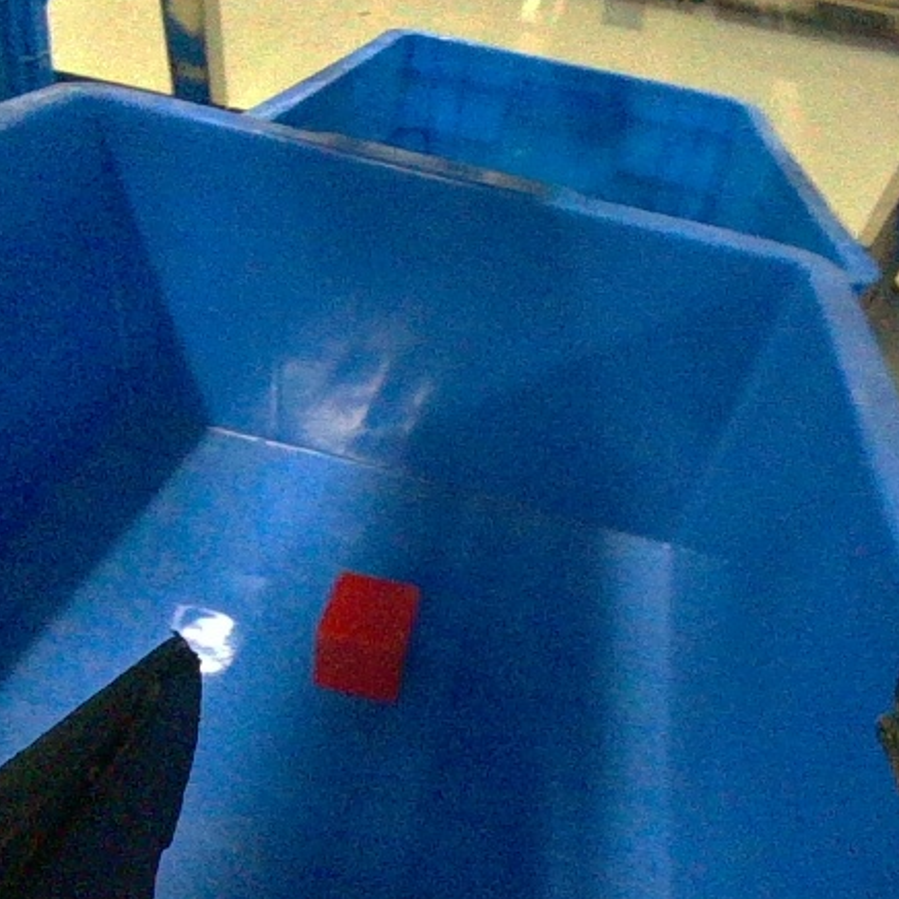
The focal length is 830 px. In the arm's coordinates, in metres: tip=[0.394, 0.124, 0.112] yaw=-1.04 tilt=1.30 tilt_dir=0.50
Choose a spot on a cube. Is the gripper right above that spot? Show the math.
Cube: at (365, 634)
Spot straight below the gripper: below the image
Error right in the image: about -0.028 m
Error up in the image: about 0.130 m
Image right, in the arm's axes = (cos(yaw), sin(yaw)) = (cos(-1.04), sin(-1.04)) = (0.506, -0.862)
Image up, in the arm's axes = (-sin(yaw), cos(yaw)) = (0.862, 0.506)
Move = error right * image right + error up * image up = -0.028 * (0.506, -0.862) + 0.130 * (0.862, 0.506) = (0.098, 0.090) m
Target = tip + move = (0.394, 0.124) + (0.098, 0.090) = (0.492, 0.214) m
Distance to move = sqrt(0.098^2 + 0.090^2) = 0.133 m
Lined up (within 0.02 m)? 0.133 >= 0.02, so no
